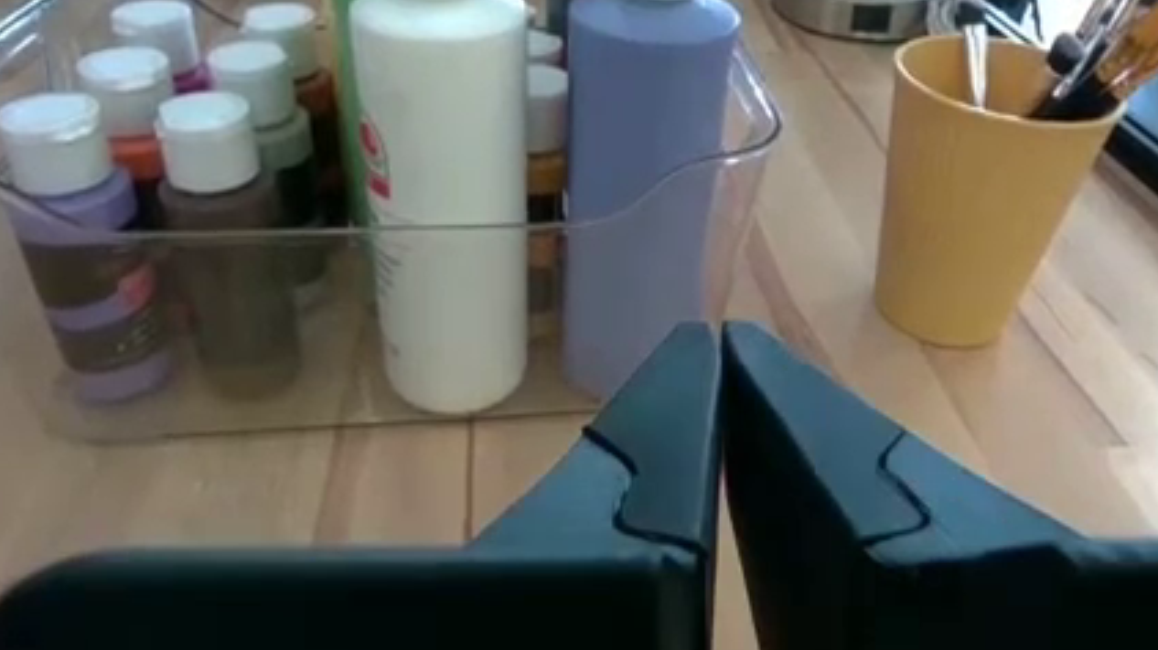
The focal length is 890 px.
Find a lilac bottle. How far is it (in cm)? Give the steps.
Location: (651, 31)
Endpoints: (572, 146), (720, 149)
Size in the image = sqrt((720 - 572)^2 + (149 - 146)^2) = 148 px
True size: about 4.4 cm
Depth = focal length * true size / size in the image = 890 * 4.4 / 148 = 26.5 cm
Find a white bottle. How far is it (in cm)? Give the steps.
Location: (440, 28)
Endpoints: (366, 153), (522, 153)
Size in the image = 522 - 366 = 156 px
True size: about 4.4 cm
Depth = focal length * true size / size in the image = 890 * 4.4 / 156 = 25.1 cm
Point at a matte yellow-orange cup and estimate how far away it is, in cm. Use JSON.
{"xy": [989, 168], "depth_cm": 30.2}
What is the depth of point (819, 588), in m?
0.069
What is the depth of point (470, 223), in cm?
26.0
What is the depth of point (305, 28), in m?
0.324
